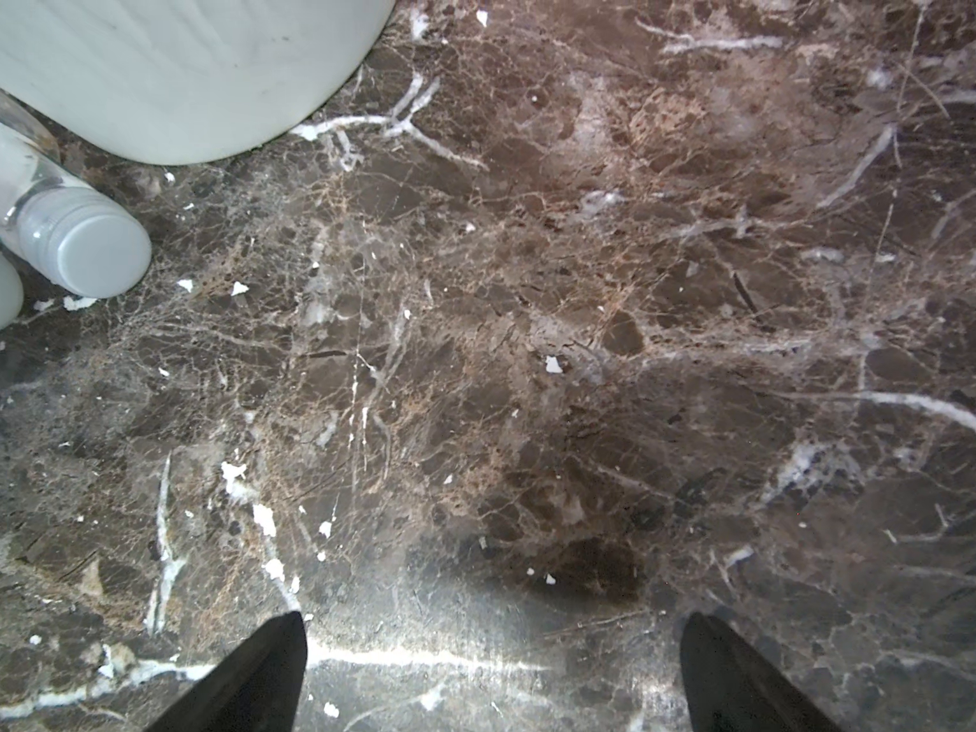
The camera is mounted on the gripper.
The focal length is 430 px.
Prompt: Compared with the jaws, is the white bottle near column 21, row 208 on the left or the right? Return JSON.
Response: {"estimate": "left"}

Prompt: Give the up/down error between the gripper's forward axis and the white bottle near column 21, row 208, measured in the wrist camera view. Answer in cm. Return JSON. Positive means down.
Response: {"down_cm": -7.3}

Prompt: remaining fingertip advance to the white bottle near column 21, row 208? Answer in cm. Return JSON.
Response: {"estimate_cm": 12.4}

